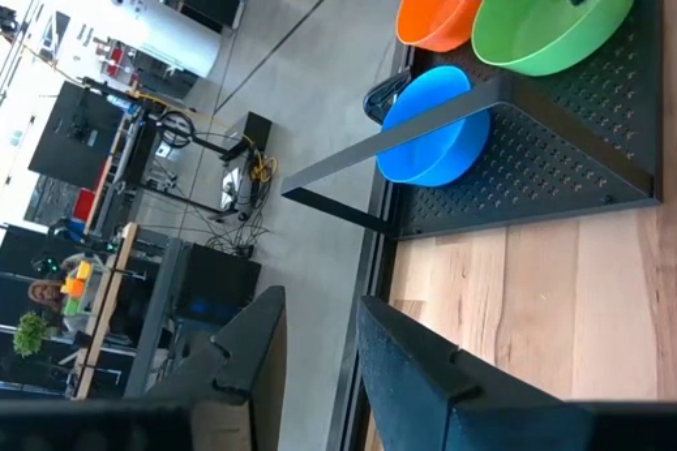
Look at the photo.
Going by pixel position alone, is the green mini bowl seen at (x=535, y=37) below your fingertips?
no
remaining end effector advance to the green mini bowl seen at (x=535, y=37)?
roughly 319 millimeters
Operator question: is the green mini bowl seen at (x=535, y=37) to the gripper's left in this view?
no
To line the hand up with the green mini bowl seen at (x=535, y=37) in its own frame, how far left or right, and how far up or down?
215 millimeters right, then 97 millimeters up
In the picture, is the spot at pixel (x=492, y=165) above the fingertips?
yes
